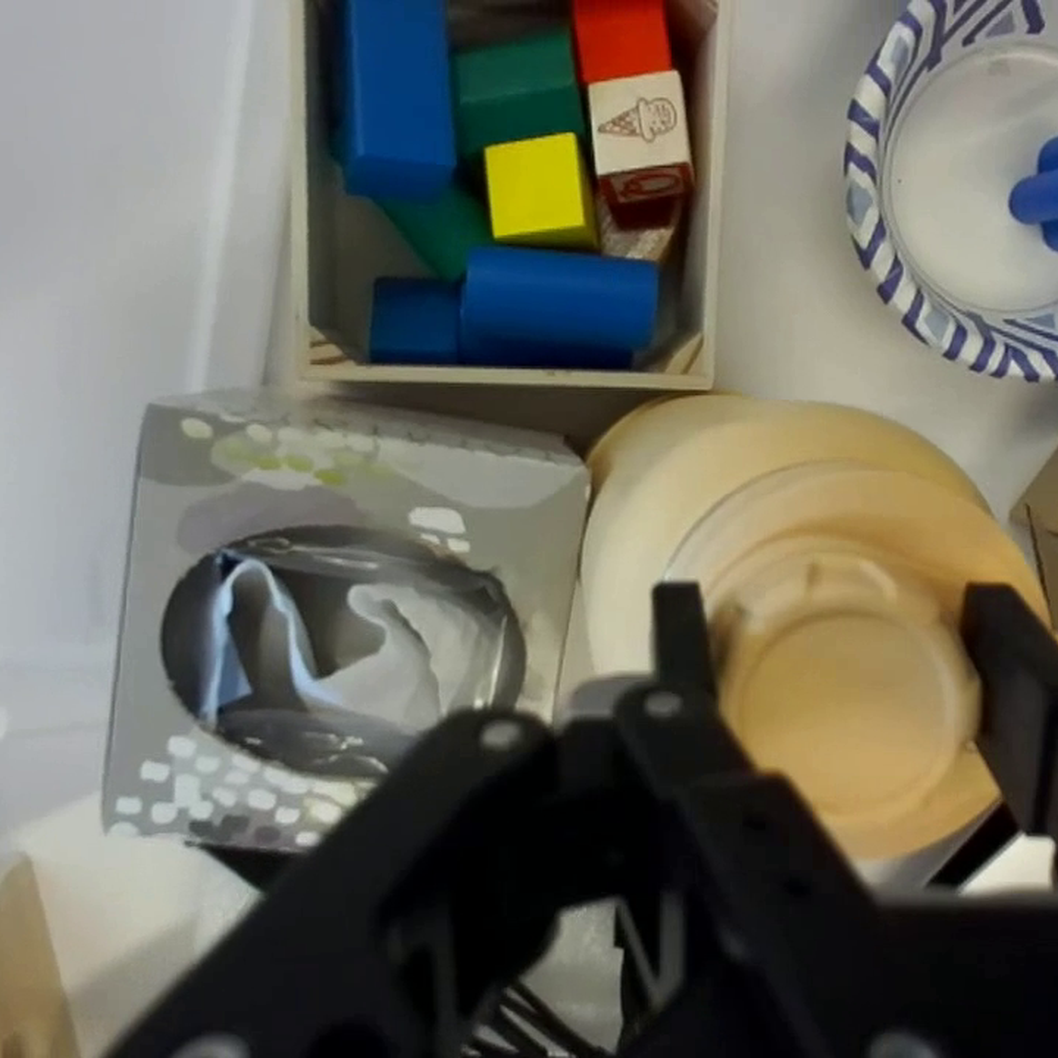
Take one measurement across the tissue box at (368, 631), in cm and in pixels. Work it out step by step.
Real size ≈ 11.2 cm
Opposite edges: (124, 605), (561, 653)
Apparent size = √((561 - 124)² + (653 - 605)²) = 440 px
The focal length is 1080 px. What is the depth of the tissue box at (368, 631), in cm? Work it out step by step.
Distance = focal length × real size / apparent size = 1080 × 11.2 / 440 = 27.5 cm
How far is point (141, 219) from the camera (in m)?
0.354
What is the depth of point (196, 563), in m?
0.274
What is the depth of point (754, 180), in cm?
40.9
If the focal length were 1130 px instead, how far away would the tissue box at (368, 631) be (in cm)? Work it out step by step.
Distance = focal length × real size / apparent size = 1130 × 11.2 / 440 = 28.8 cm
